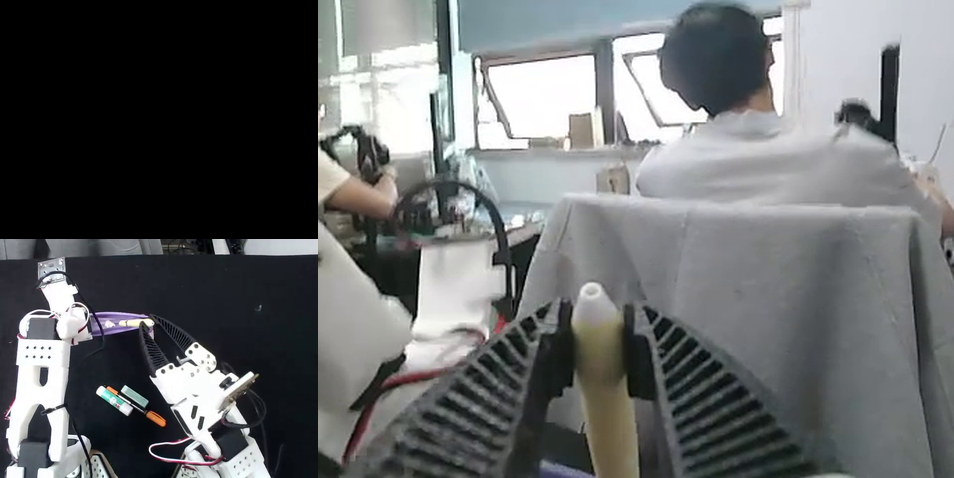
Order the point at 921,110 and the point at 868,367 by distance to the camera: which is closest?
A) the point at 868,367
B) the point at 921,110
A)
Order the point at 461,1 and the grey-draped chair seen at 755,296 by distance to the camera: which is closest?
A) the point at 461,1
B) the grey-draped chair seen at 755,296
B)
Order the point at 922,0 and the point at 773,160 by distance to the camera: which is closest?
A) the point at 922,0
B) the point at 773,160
B)
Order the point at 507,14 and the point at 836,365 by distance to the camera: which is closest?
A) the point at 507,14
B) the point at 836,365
B)
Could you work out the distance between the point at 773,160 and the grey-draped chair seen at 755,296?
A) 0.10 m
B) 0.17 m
B)
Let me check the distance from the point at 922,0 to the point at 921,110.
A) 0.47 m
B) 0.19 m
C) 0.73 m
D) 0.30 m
D)
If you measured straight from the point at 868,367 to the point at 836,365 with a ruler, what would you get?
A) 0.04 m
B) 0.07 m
A)
